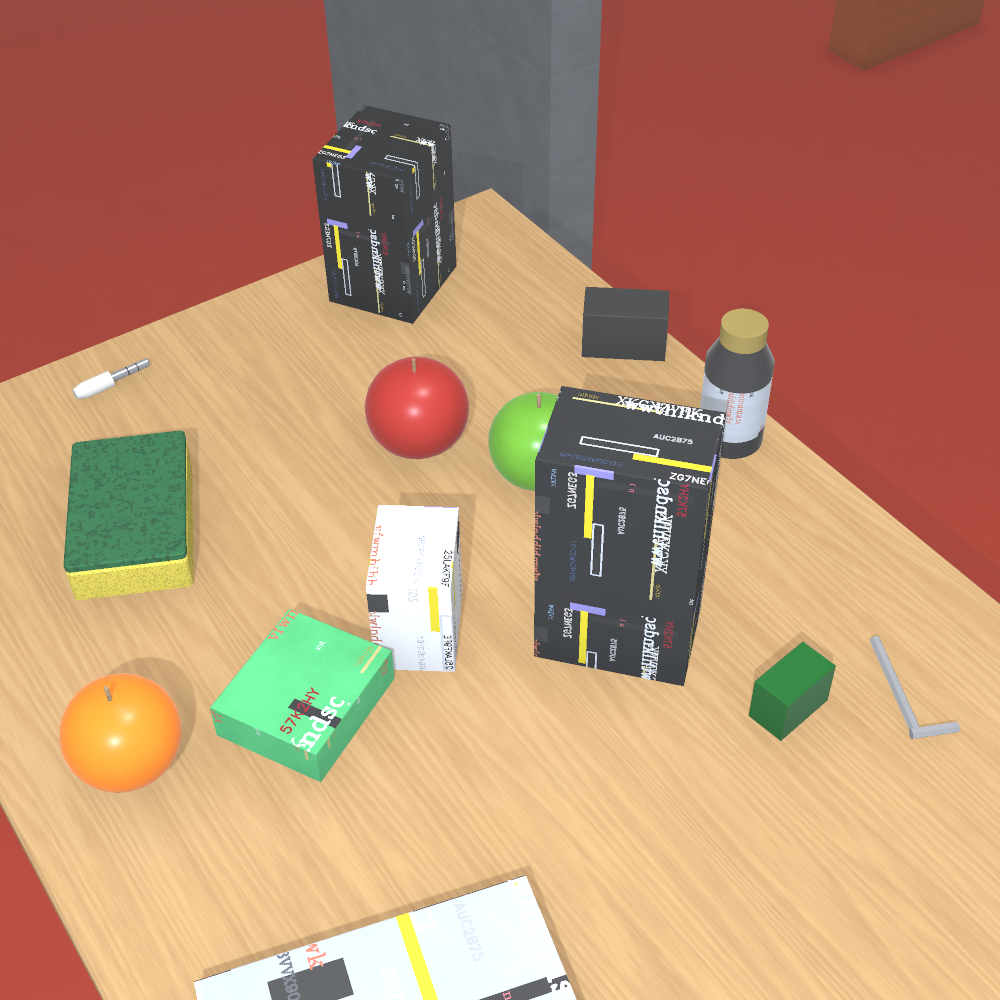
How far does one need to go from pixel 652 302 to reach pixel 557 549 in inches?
12.12

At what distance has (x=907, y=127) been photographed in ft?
9.760

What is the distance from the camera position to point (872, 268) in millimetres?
2646

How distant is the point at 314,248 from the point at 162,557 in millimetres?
1889

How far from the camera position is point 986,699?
849 millimetres

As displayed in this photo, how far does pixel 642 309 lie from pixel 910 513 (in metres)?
1.293

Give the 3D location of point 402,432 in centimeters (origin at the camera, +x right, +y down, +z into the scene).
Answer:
(-6.3, -4.4, 95.5)

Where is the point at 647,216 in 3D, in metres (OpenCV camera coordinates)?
(0.278, -0.534, 2.768)

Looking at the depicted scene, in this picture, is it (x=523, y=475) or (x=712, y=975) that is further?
(x=523, y=475)

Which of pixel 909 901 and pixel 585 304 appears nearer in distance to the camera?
pixel 909 901

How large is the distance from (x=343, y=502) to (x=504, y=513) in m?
0.107

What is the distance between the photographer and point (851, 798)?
804 millimetres

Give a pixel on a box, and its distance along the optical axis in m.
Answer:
[387, 212], 1.033 m

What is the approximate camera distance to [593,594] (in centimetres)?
82.1

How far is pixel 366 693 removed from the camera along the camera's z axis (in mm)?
832

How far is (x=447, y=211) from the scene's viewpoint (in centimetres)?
109.7

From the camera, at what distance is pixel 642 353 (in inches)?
41.74

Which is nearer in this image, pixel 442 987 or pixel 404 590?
pixel 442 987
